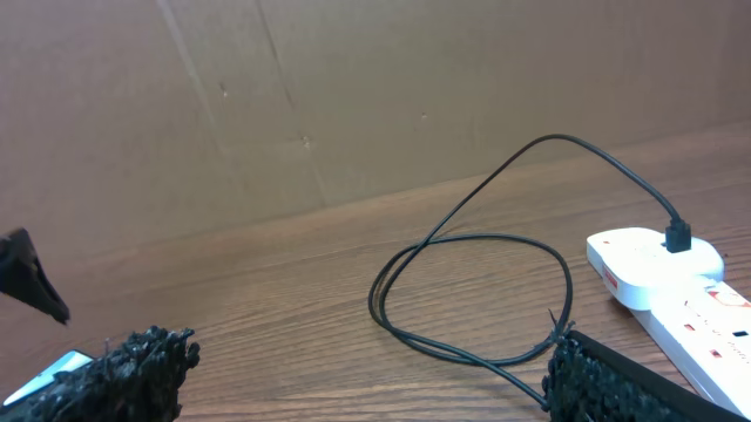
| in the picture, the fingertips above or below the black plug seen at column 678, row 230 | below |
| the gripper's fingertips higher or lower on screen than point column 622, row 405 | higher |
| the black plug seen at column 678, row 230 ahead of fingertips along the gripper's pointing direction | 162 mm |
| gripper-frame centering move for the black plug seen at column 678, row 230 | right: 212 mm; down: 51 mm |
